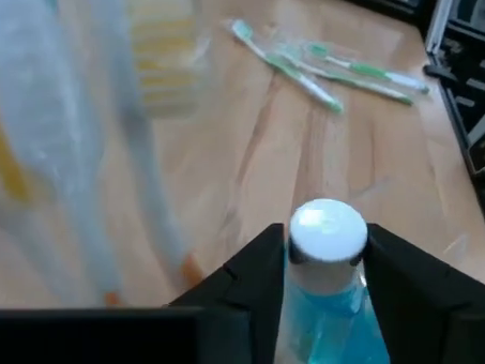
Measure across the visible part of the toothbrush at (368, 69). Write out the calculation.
True span ≈ 18.0 cm
Opposite edges: (306, 46), (427, 91)
Span in pixels = √((427 − 306)² + (91 − 46)²) = 129 px
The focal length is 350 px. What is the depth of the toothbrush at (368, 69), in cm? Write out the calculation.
Depth = focal length × true span ÷ span in pixels = 350 × 18.0 ÷ 129 = 48.8 cm
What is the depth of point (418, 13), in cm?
66.5
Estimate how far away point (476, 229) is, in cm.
31.7
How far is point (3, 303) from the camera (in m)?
0.17
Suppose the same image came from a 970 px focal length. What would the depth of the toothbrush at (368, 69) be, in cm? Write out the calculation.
Depth = focal length × true span ÷ span in pixels = 970 × 18.0 ÷ 129 = 135.3 cm
